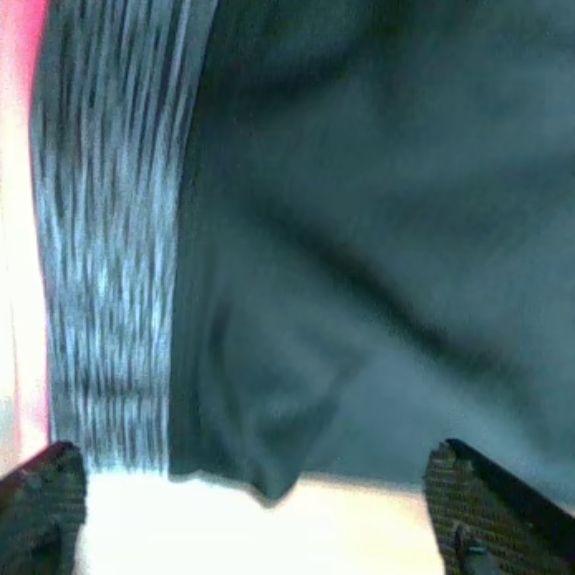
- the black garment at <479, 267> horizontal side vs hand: right
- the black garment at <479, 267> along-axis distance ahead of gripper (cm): 9
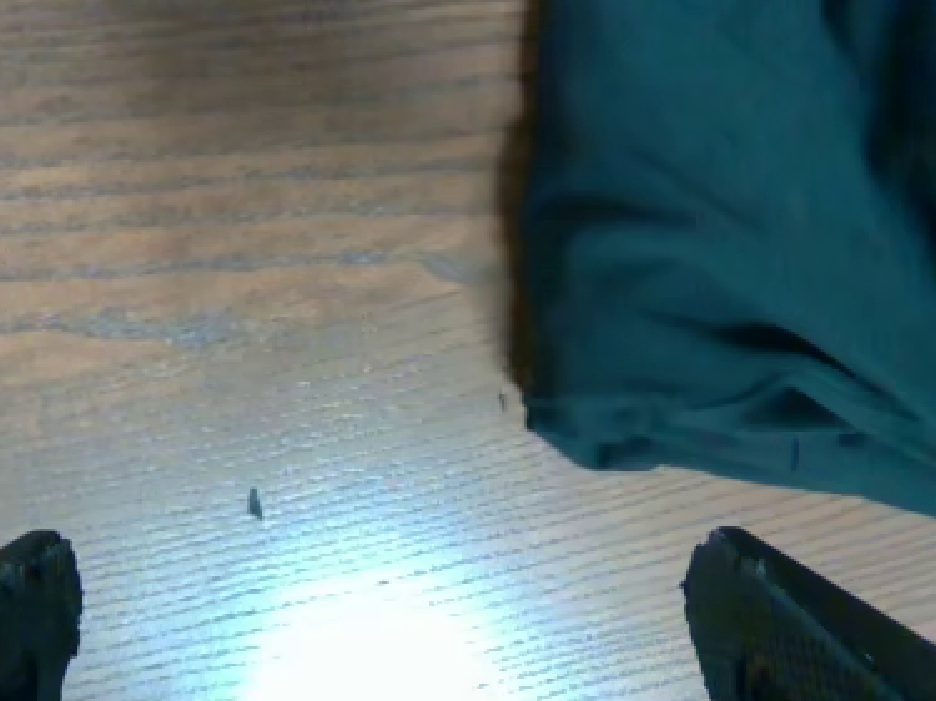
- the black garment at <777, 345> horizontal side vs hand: right
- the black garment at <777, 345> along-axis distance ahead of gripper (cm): 15
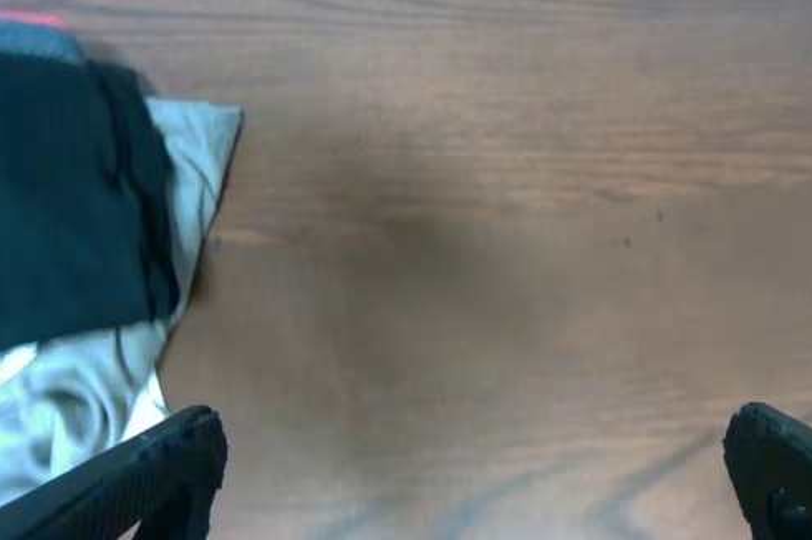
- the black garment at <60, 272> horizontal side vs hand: left
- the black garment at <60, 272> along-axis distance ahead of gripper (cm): 16
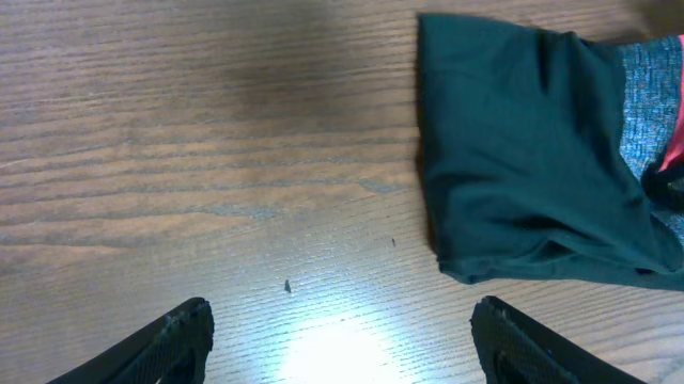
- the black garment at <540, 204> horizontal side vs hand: right
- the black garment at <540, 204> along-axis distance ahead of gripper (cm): 15
